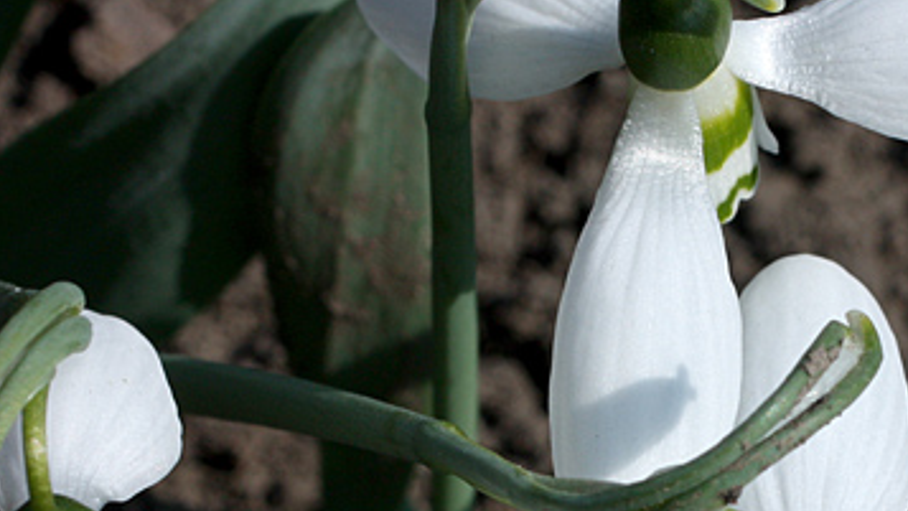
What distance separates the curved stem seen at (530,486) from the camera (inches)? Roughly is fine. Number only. 5
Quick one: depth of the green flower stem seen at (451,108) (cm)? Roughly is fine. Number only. 14
